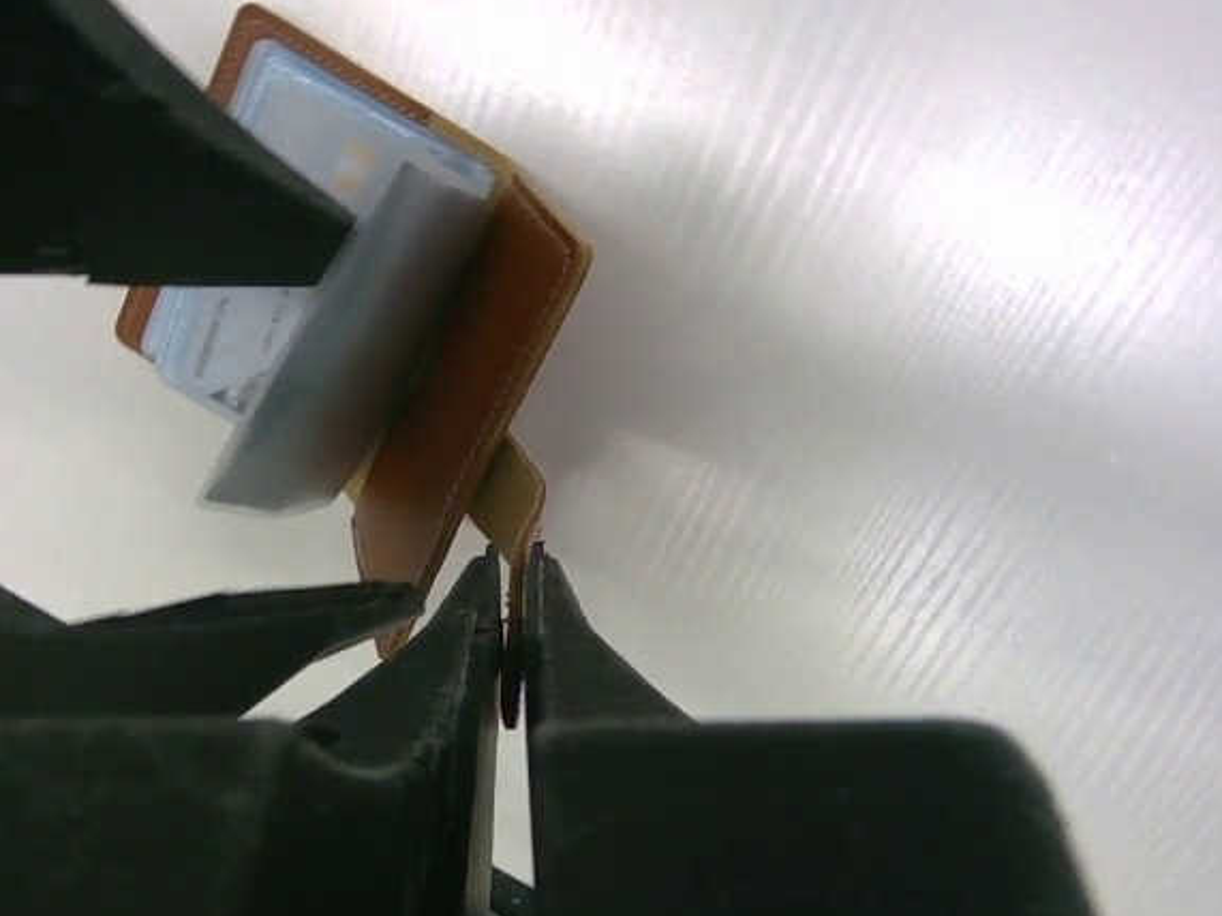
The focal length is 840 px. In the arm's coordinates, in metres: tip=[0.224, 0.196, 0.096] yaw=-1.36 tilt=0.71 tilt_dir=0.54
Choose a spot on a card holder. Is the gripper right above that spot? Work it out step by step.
Card holder: at (448, 463)
Going straight down, the gripper lands at: (609, 478)
Offset right in the image: about -0.024 m
Offset up in the image: about 0.014 m
Image right, in the arm's axes = (cos(yaw), sin(yaw)) = (cos(-1.36), sin(-1.36)) = (0.209, -0.978)
Image up, in the arm's axes = (-sin(yaw), cos(yaw)) = (0.978, 0.209)
Move = offset right * image right + offset up * image up = -0.024 * (0.209, -0.978) + 0.014 * (0.978, 0.209) = (0.009, 0.026) m
Goal = tip + move = (0.224, 0.196) + (0.009, 0.026) = (0.233, 0.222) m
Length of the move = sqrt(0.009^2 + 0.026^2) = 0.028 m
Lined up (within 0.02 m)? 0.028 >= 0.02, so no
